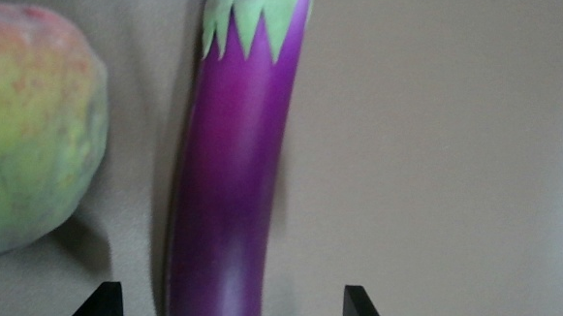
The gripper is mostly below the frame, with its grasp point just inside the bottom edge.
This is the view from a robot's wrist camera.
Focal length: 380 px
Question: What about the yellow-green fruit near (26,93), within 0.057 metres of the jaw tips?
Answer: nope

